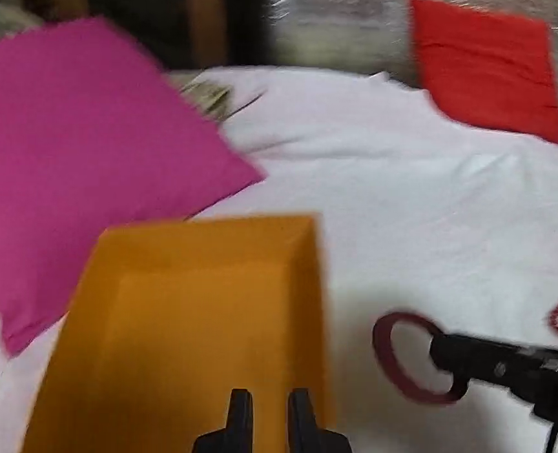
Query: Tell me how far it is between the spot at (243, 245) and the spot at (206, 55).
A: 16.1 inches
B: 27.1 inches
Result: B
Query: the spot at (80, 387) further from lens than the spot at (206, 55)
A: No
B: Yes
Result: A
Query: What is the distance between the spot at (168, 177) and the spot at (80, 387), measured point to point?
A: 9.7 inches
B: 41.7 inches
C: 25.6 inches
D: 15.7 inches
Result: A
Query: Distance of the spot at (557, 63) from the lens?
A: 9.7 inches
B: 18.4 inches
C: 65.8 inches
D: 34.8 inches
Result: D
